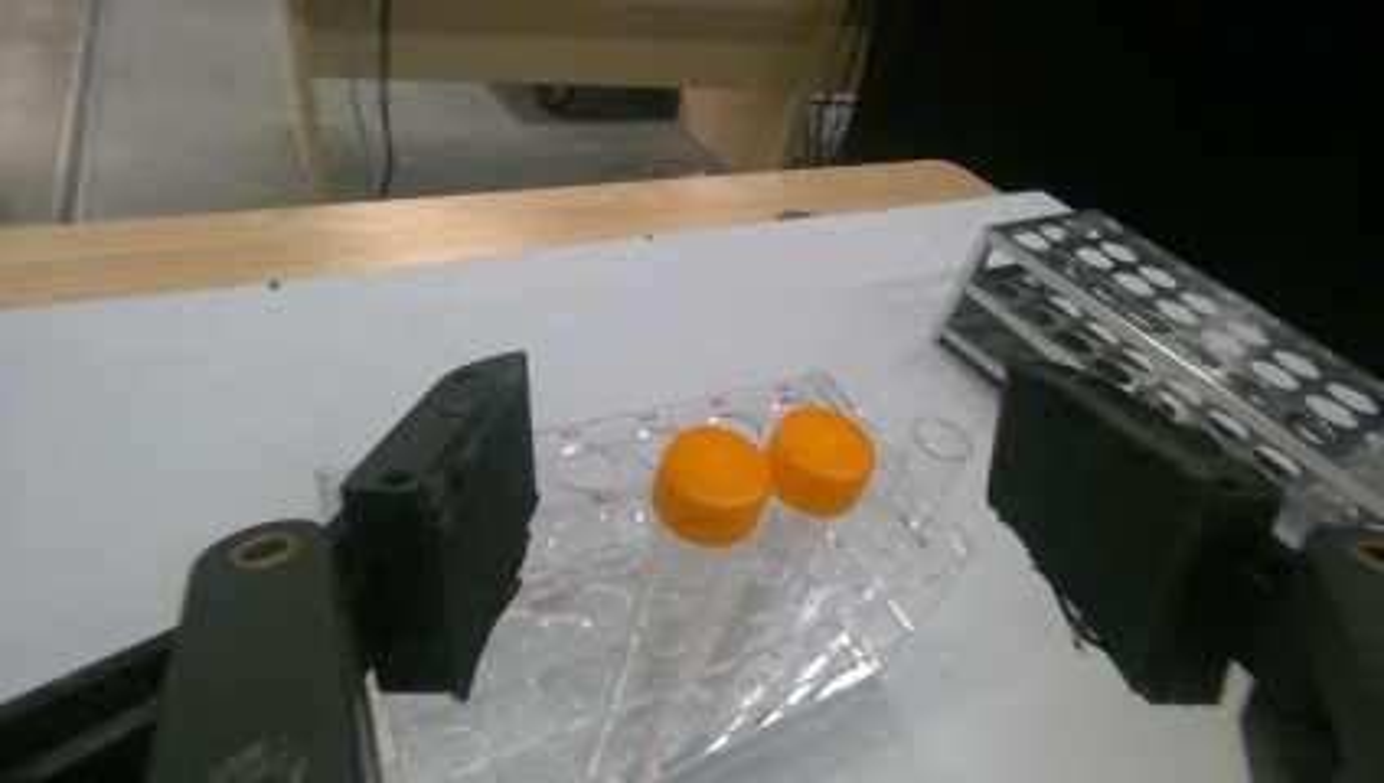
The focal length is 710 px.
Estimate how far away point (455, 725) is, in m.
0.136
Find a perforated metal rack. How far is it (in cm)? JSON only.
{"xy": [1075, 291], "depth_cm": 32.7}
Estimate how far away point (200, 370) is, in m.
0.279
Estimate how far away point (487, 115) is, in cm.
212.2
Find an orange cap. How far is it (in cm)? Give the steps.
Pixel: (709, 494)
Edge pixels: (692, 542), (729, 431)
Size in the image = sqrt((729 - 692)^2 + (542 - 431)^2) = 117 px
Real size: about 2.2 cm
Distance = focal length * real size / size in the image = 710 * 2.2 / 117 = 13.4 cm
